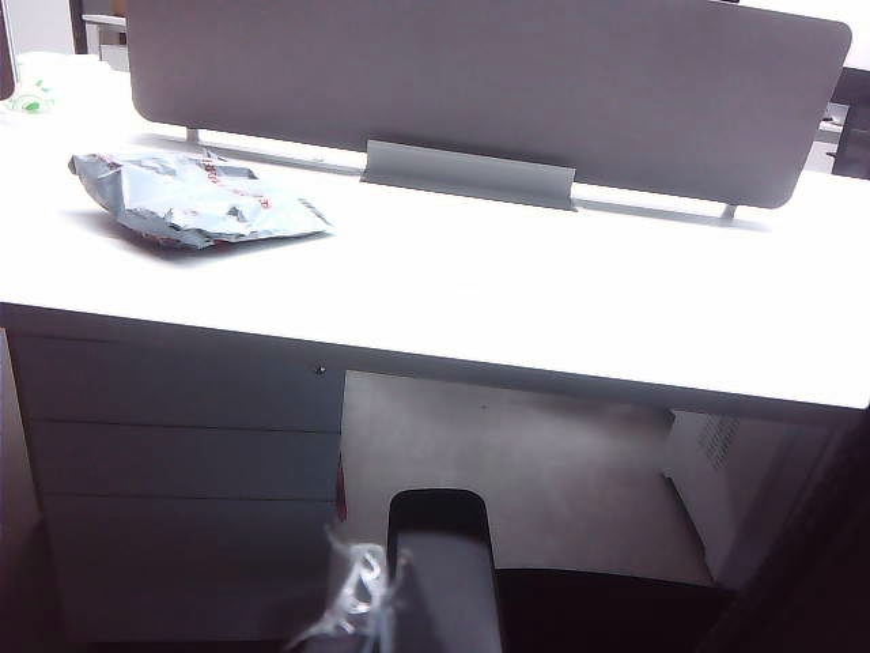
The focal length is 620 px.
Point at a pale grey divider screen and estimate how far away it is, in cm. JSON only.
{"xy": [477, 94], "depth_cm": 107.2}
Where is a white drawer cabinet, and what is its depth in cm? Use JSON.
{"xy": [177, 475], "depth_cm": 90.6}
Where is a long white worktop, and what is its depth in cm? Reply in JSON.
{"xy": [477, 293], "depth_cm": 66.5}
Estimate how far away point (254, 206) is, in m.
0.735
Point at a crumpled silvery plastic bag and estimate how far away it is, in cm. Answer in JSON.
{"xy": [196, 200], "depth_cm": 69.4}
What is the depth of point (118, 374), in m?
0.822
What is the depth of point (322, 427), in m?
0.882
